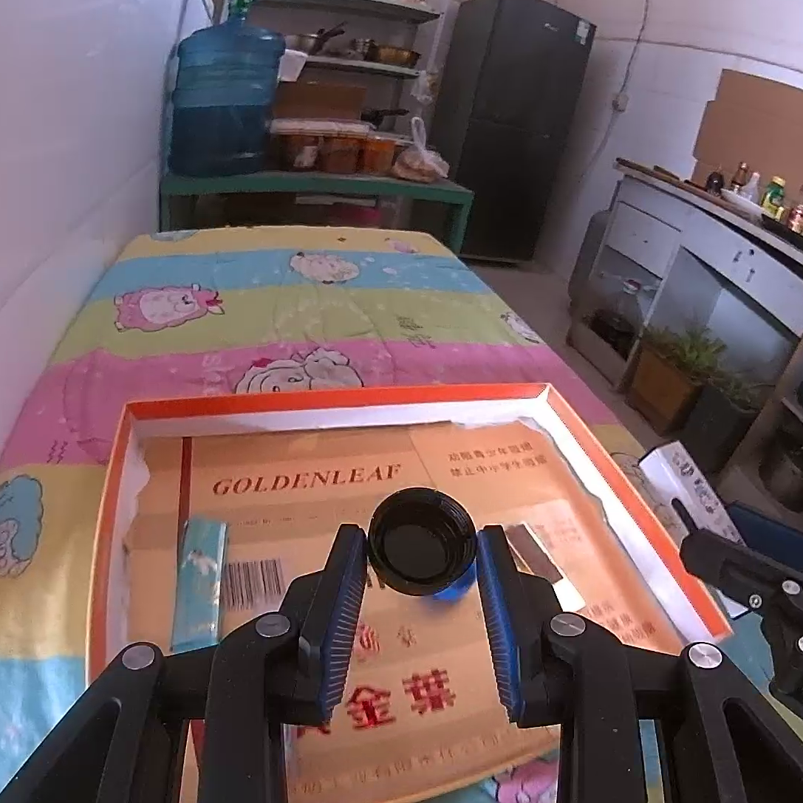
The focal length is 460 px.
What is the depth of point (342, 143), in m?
1.01
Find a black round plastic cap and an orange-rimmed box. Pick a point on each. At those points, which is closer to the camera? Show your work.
Black round plastic cap: pixel (422, 538), depth ≈ 12.7 cm
Orange-rimmed box: pixel (278, 465), depth ≈ 26.8 cm
Compare the depths: 12.7 < 26.8
Closer to the camera: black round plastic cap
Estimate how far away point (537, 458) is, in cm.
31.9
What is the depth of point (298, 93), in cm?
92.8
